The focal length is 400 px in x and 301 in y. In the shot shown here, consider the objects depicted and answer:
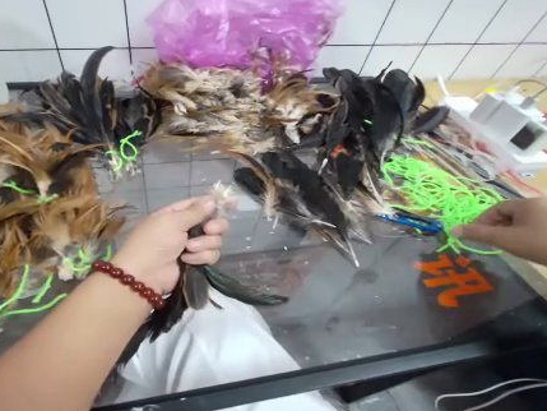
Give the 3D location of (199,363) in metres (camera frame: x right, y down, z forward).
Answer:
(-0.081, 0.224, 0.416)

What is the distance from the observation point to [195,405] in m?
0.27

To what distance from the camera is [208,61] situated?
508 millimetres

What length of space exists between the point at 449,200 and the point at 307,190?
6.60 inches

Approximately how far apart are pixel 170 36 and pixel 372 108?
299 millimetres

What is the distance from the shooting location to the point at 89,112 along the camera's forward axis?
45.8 centimetres

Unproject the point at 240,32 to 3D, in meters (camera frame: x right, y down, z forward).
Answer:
(-0.050, -0.320, 0.576)

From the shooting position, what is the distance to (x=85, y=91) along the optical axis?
46.3 cm

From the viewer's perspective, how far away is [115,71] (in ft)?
1.95

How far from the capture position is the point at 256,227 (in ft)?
3.86

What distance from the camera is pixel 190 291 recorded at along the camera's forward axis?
322mm

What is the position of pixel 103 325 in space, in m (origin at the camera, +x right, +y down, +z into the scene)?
(-0.115, 0.108, 0.253)

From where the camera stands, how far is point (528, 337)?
0.37m

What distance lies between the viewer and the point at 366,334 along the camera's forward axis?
3.874ft
